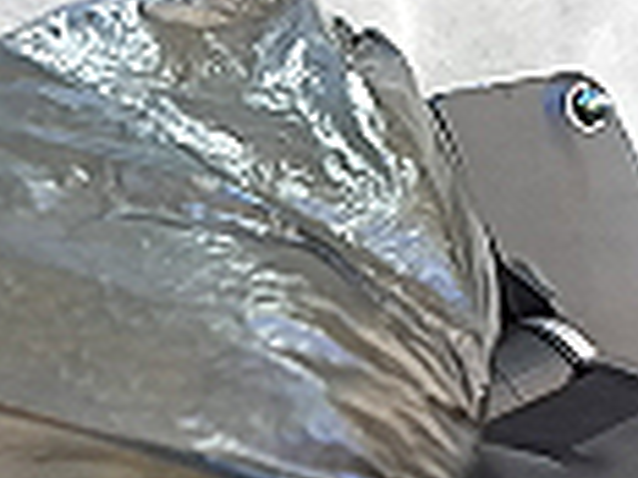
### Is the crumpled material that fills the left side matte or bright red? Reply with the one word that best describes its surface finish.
Shiny

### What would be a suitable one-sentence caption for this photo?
A shiny, crumpled, greyish material is bunched up beside a dark grey gripper against a pale background.

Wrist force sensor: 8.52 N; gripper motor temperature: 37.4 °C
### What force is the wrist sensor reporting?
The wrist force sensor is reporting 8.52 N.

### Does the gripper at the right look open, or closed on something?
Closed on something

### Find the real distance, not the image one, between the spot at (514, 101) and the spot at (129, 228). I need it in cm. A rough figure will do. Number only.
50

